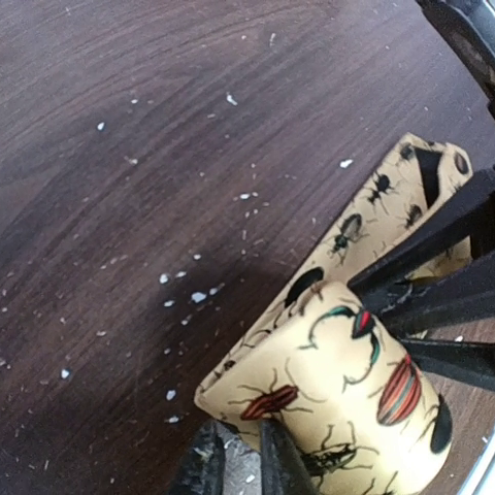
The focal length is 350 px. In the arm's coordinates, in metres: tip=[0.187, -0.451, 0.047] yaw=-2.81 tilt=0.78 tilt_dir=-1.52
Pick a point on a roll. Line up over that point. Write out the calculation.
Roll: pixel (354, 402)
Going straight down, the gripper lands at: (242, 434)
Gap right in the picture ≈ 0.020 m
Gap up in the picture ≈ 0.011 m
Picture right, in the arm's axes = (cos(yaw), sin(yaw)) = (cos(-2.81), sin(-2.81)) = (-0.946, -0.326)
Picture up, in the arm's axes = (-sin(yaw), cos(yaw)) = (0.326, -0.946)
Move = gap right × picture right + gap up × picture up = 0.020 × (-0.946, -0.326) + 0.011 × (0.326, -0.946) = (-0.015, -0.017) m
Target = tip + move = (0.187, -0.451) + (-0.015, -0.017) = (0.172, -0.468) m
Length of the move = √((-0.015)² + (-0.017)²) = 0.023 m
Lined up before moving (within 0.02 m)? 0.023 ≥ 0.02, so no
